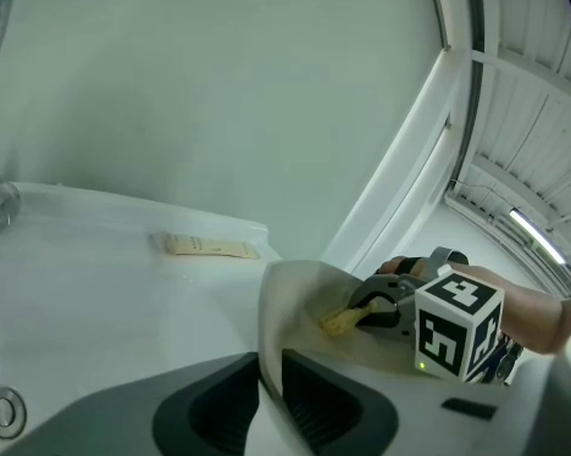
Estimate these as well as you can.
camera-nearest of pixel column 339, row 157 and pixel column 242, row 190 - pixel column 242, row 190
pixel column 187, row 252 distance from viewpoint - 26.6 centimeters
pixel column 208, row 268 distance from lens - 27.2 centimeters
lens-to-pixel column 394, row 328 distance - 20.7 centimeters
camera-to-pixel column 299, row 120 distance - 53.9 centimeters
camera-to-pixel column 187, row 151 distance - 37.8 centimeters
